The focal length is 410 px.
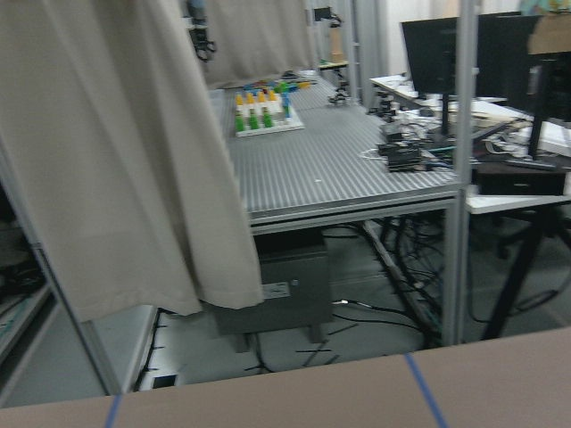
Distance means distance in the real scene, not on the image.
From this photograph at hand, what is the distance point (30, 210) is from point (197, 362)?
3.321 feet

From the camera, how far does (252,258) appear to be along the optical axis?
0.923 metres

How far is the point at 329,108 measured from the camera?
2046 mm

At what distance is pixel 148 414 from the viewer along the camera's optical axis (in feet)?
1.782

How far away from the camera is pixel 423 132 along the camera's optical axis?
5.129 ft

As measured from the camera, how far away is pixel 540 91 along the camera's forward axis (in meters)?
1.155

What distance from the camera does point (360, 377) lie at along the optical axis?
552 millimetres

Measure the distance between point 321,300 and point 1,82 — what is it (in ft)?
3.378

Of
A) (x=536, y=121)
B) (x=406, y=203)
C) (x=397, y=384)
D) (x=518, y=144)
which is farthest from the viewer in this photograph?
(x=518, y=144)

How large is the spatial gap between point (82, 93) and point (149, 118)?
0.445ft

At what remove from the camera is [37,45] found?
2.570ft

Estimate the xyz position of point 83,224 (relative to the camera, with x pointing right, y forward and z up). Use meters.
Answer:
(-0.461, 0.944, -0.020)

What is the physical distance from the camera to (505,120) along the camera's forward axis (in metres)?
1.555

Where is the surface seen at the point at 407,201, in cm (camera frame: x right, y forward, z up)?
(31.4, 106.8, 3.5)

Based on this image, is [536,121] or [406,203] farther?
[536,121]

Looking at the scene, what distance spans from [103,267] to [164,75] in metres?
0.497

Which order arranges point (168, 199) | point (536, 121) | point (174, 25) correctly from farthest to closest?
point (536, 121) > point (168, 199) > point (174, 25)

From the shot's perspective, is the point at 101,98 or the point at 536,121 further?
the point at 536,121

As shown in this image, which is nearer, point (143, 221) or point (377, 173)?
point (143, 221)

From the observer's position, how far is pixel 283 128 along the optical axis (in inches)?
69.69

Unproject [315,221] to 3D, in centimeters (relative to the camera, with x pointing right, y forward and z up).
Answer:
(7.8, 107.6, -1.5)

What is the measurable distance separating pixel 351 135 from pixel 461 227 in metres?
0.622

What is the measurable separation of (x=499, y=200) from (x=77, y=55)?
1.086 meters
